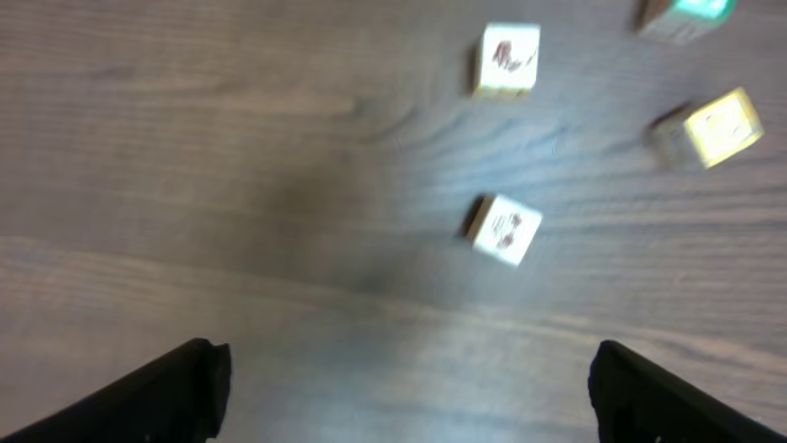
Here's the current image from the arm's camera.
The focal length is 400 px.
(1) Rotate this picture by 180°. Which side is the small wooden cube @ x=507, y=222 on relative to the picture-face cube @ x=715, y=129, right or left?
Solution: right
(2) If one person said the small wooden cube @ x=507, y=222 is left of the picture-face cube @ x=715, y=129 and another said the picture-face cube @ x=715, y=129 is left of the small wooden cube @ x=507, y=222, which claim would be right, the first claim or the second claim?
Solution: the first claim
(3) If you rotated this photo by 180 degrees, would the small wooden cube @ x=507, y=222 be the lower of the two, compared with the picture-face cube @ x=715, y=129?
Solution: no
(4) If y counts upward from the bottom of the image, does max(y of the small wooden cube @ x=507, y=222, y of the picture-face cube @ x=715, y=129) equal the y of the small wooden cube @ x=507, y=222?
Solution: no
